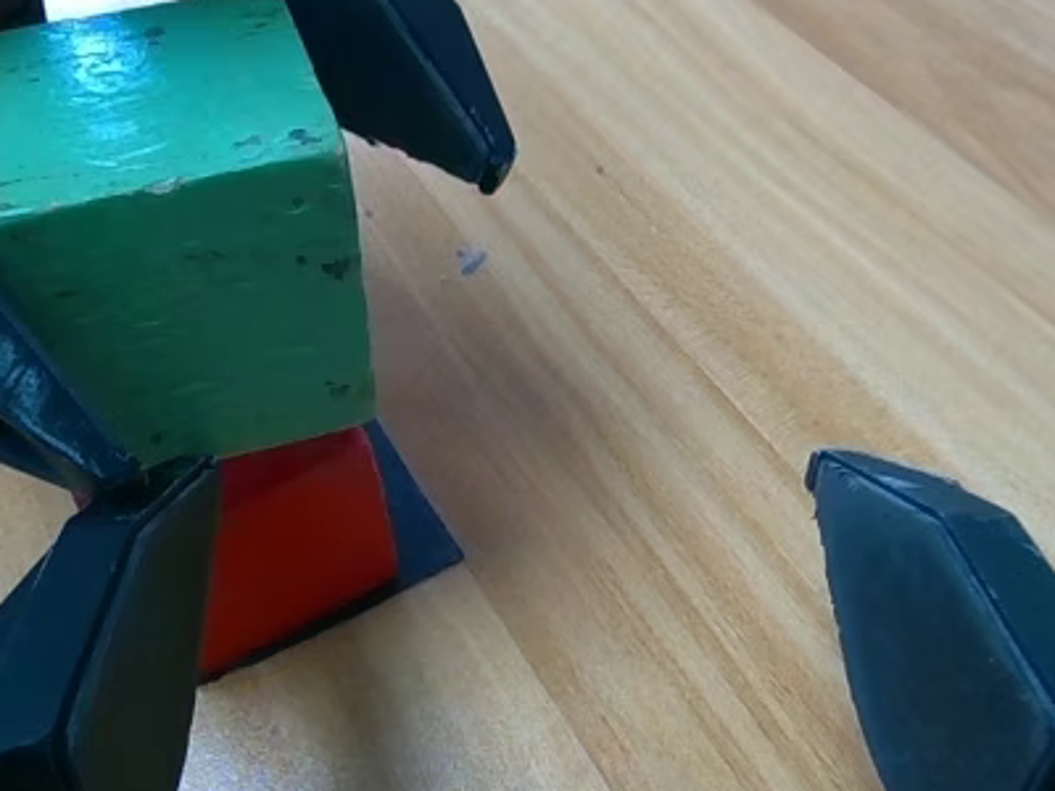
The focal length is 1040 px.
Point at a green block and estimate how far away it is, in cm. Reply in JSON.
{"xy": [146, 185], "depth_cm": 9.6}
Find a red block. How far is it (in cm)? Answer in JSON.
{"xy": [304, 544], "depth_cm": 15.4}
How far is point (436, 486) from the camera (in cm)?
18.3
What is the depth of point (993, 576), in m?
0.089
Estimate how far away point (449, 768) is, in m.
0.152
